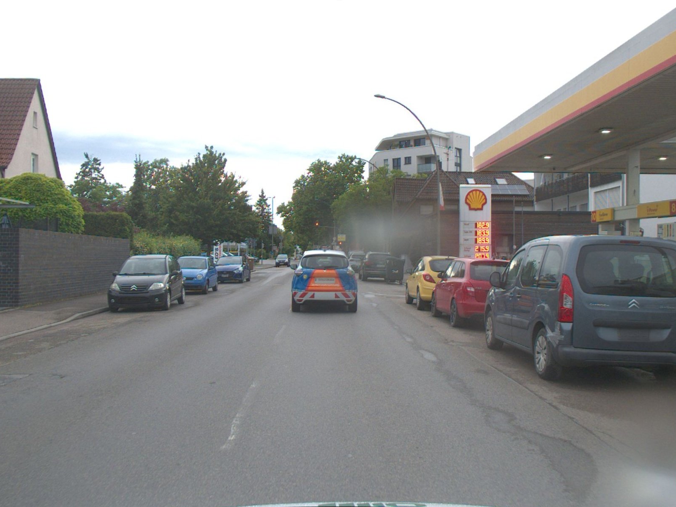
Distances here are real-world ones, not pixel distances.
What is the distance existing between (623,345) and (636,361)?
223mm

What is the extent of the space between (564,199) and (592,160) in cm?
2866

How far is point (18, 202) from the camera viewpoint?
75.0ft

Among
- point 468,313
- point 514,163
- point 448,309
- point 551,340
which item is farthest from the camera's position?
point 514,163

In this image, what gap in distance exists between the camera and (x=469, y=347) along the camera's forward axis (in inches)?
439

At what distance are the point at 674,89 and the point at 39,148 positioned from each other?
111 ft

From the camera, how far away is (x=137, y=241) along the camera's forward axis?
29702 millimetres

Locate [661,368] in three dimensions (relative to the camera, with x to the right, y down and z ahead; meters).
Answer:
(3.81, 1.29, 8.05)

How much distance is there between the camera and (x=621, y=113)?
62.2 feet

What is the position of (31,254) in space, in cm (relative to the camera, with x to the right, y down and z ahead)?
(-837, 4, 1864)

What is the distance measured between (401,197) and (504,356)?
182 ft

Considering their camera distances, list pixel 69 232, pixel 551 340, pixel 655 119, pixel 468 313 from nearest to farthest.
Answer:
pixel 551 340 → pixel 468 313 → pixel 655 119 → pixel 69 232

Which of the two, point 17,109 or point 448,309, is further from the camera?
point 17,109

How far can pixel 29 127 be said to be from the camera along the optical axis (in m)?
37.6

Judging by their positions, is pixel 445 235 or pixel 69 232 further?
pixel 445 235

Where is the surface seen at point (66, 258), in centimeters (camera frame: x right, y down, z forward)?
(-837, 14, 2100)

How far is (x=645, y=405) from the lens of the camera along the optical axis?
7.18 m

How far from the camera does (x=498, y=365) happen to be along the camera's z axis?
9.40 metres

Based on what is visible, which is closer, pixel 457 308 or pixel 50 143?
pixel 457 308

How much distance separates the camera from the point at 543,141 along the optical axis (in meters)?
23.6

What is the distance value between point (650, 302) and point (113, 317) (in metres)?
13.3

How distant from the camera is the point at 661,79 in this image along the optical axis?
1548 cm

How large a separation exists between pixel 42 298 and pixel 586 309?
51.9 feet
